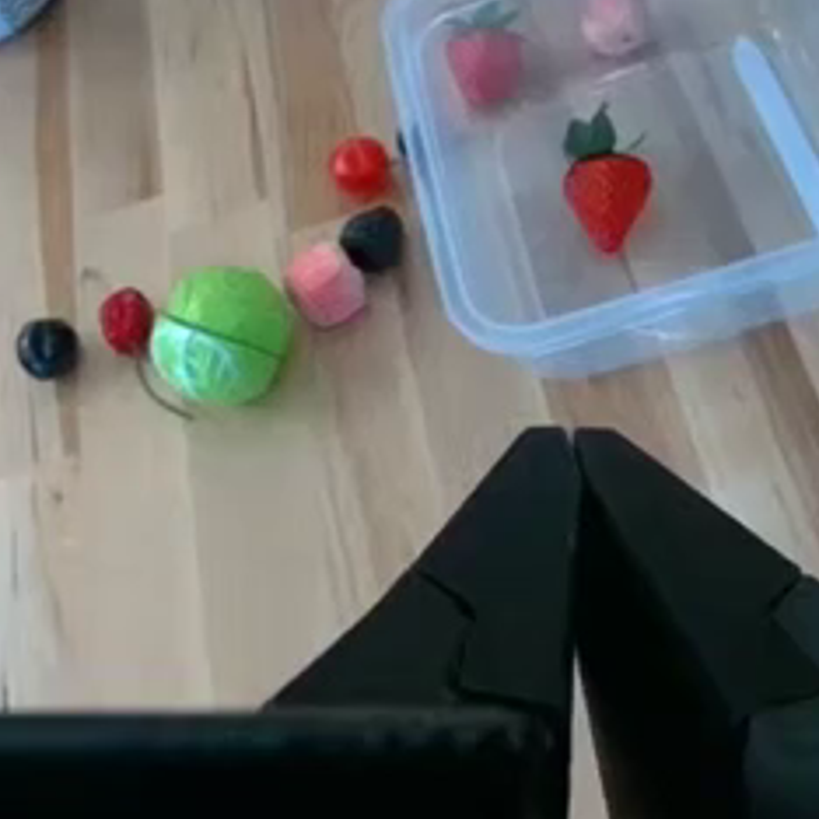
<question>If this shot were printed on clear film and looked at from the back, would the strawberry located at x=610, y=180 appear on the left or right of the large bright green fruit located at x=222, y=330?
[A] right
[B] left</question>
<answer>B</answer>
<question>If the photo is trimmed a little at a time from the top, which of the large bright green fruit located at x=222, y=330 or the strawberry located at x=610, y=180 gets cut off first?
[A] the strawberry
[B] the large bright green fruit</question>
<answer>A</answer>
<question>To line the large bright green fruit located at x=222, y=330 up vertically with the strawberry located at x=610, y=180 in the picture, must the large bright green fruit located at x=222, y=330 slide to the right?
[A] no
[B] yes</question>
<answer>B</answer>
